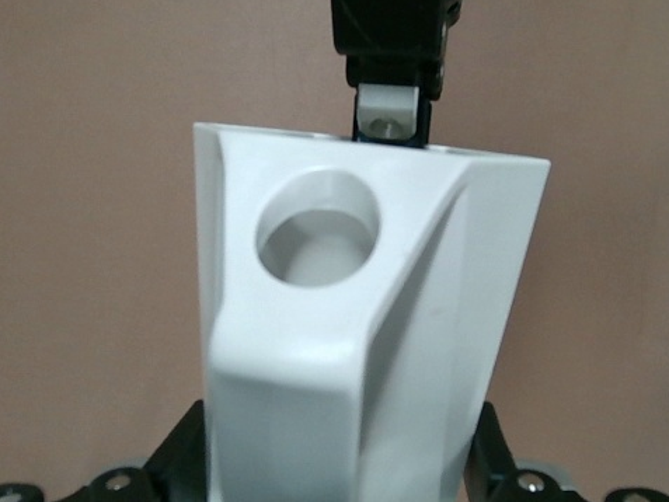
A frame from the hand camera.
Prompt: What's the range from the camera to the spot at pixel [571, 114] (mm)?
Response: Approximately 615 mm.

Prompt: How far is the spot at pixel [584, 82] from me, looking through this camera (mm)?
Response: Approximately 620 mm.

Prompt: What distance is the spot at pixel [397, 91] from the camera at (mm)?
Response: The camera is 202 mm from the spot at pixel [397, 91].

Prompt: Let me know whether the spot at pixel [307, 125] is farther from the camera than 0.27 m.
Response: yes

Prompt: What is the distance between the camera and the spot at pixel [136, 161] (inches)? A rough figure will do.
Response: That's 23 in.

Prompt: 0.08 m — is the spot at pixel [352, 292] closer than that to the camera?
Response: no

